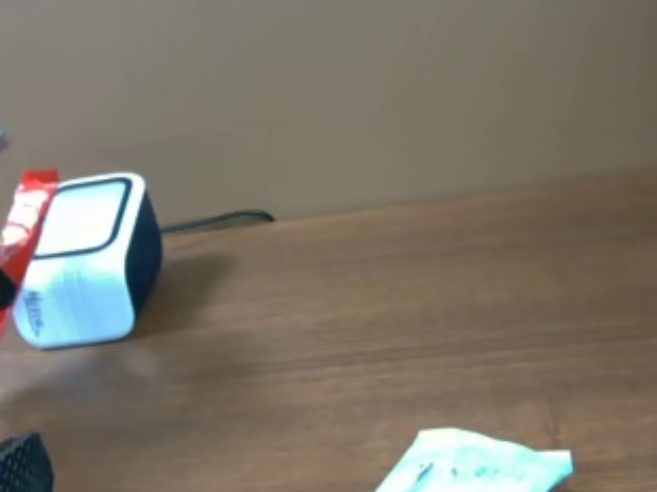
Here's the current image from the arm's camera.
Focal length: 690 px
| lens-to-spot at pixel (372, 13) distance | 55 centimeters |
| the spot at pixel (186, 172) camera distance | 63 centimeters |
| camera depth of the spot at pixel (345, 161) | 62 centimeters |
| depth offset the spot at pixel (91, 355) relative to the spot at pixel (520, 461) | 21 centimeters |
